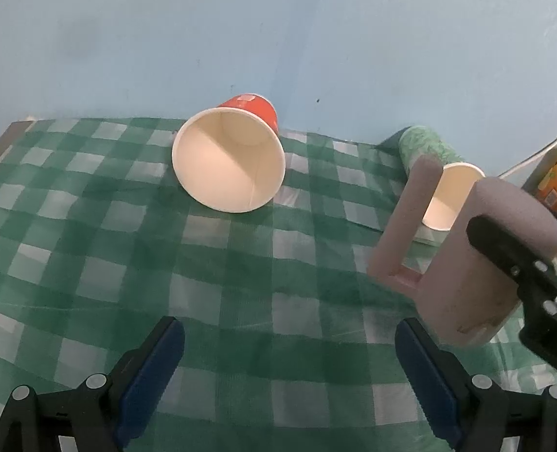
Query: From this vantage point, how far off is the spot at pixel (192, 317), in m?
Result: 0.18
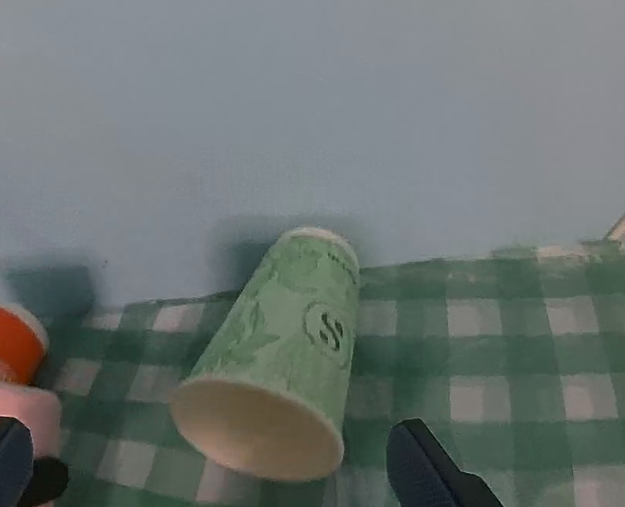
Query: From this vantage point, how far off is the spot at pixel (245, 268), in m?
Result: 0.34
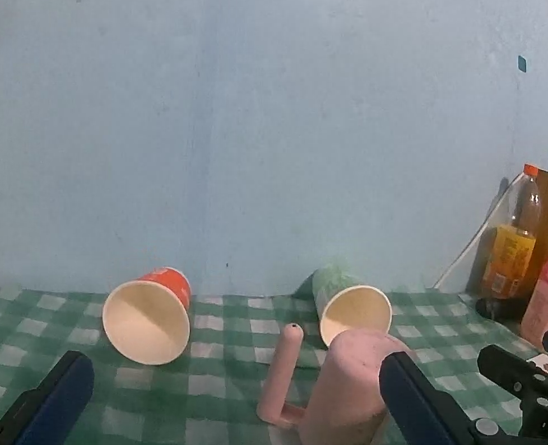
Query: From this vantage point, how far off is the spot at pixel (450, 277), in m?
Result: 0.58
